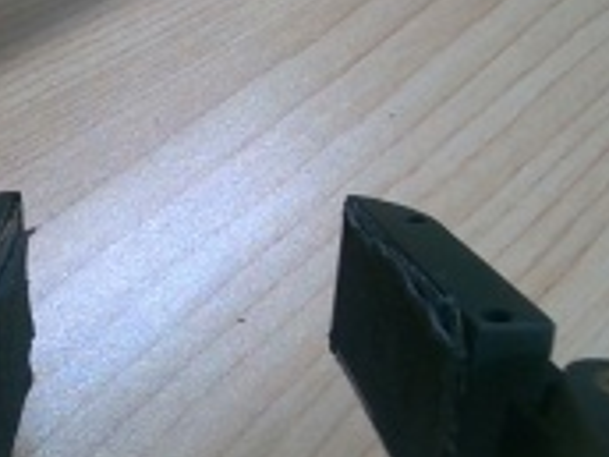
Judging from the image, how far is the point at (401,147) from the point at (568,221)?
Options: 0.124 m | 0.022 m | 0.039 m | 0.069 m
0.039 m

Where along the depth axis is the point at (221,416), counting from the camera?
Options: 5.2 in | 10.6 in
5.2 in

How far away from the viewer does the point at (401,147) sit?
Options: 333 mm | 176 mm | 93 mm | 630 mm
176 mm

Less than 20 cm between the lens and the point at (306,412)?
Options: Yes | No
Yes

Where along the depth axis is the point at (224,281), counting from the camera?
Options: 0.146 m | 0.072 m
0.146 m

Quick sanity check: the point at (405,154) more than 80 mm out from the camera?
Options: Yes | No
Yes

